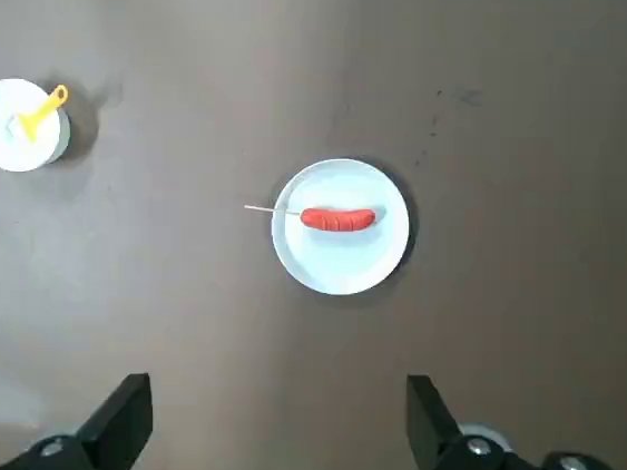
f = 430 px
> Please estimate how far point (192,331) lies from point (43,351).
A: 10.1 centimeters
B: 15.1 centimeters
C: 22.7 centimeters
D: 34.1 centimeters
C
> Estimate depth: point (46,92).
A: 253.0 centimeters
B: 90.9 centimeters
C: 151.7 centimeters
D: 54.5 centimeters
D
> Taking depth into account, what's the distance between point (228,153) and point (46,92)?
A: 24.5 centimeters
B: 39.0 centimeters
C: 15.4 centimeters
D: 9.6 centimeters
A
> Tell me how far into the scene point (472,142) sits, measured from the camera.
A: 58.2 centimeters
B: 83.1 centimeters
A
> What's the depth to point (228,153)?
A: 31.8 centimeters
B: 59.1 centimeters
B
